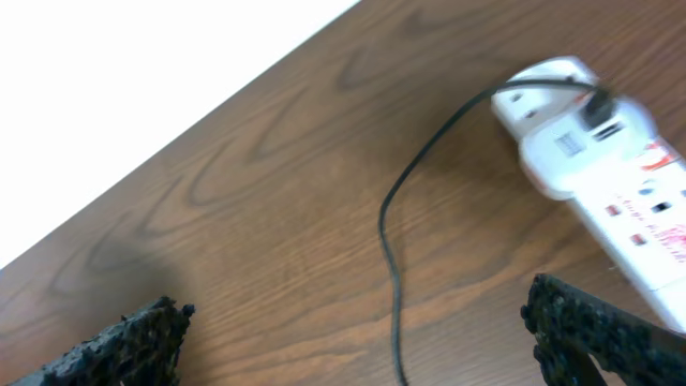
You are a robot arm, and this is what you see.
Distance from the fingertips to the white adapter at x=604, y=165: 21.1 centimetres.
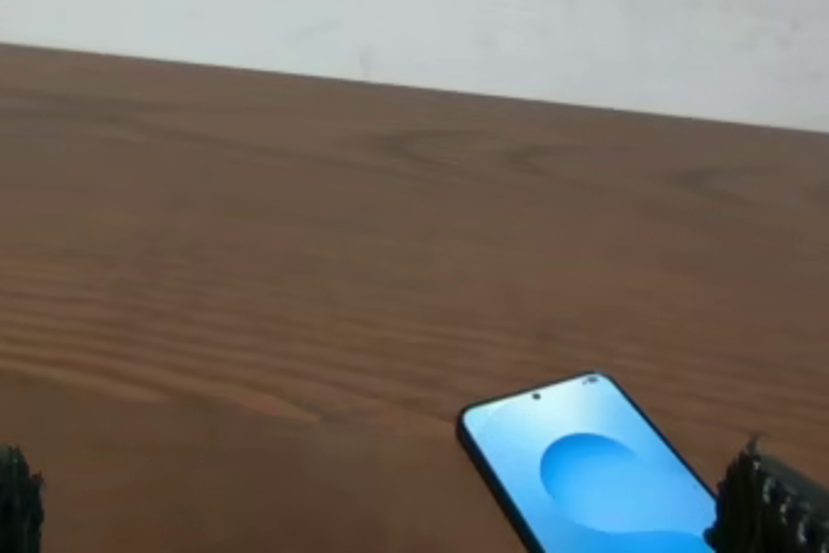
Distance from the fingertips to the phone at x=605, y=500: 22.0 centimetres.
